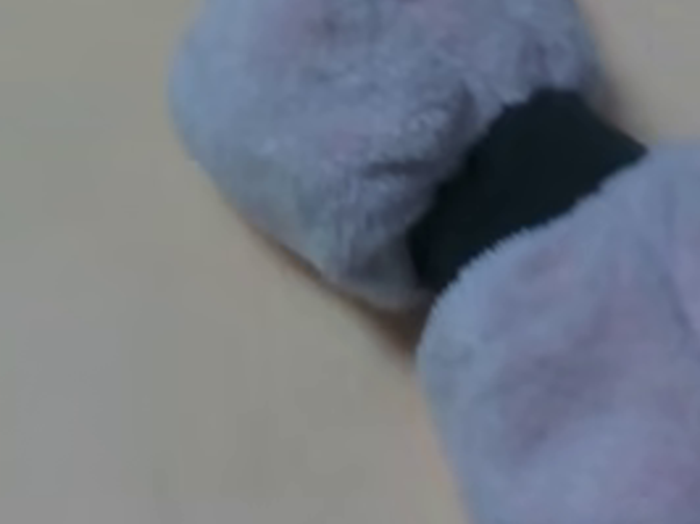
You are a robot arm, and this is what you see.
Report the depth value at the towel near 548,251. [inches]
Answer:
It's roughly 12.9in from the lens.
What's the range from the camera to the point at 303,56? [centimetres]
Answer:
Estimated at 33.1cm.
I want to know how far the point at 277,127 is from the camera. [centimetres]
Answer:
The point at 277,127 sits about 33.9cm away.
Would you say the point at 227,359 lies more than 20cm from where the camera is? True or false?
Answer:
true
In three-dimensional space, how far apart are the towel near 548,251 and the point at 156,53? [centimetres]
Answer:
It's about 14.7cm.
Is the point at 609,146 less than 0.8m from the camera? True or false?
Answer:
true
